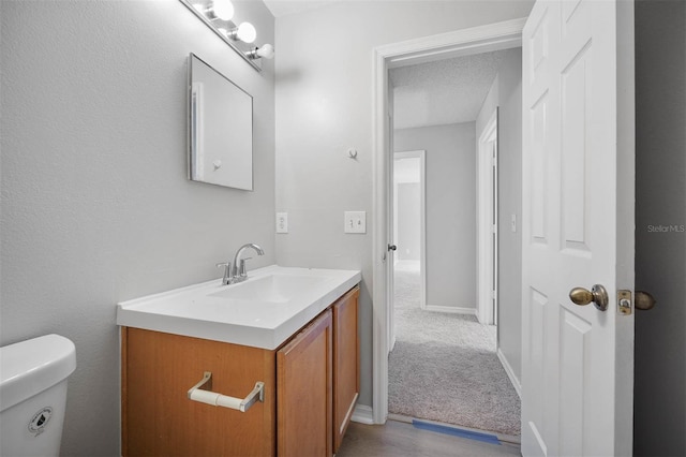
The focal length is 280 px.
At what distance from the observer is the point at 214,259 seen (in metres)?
1.28

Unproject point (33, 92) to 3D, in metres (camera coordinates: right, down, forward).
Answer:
(-0.77, -0.34, 0.70)

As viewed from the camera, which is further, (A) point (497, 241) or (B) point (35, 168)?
(A) point (497, 241)

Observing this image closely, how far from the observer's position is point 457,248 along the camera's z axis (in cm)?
342

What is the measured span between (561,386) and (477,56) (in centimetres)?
219

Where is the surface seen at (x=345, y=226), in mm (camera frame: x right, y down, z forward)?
(15, -9, 1590)

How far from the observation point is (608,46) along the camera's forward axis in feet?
2.32

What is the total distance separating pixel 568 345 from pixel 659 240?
1.35ft

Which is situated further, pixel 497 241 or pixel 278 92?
pixel 497 241

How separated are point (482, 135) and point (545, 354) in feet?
7.90

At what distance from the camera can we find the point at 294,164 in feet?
5.58

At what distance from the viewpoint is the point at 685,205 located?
0.76m

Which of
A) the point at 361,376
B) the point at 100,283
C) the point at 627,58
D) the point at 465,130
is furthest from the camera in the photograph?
the point at 465,130

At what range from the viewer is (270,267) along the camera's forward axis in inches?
65.3

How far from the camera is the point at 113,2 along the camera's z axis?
2.86ft

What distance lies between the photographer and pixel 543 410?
1.12 meters

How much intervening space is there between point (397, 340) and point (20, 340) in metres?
2.43

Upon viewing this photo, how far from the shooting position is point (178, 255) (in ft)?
3.59

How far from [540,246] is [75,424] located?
167 centimetres

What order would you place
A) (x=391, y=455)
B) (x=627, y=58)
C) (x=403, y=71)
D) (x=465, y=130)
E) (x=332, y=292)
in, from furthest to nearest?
(x=465, y=130)
(x=403, y=71)
(x=391, y=455)
(x=332, y=292)
(x=627, y=58)

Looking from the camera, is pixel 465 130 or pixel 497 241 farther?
pixel 465 130

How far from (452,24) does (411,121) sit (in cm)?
203

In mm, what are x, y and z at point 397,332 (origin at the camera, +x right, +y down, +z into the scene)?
(542, 1036, 2820)
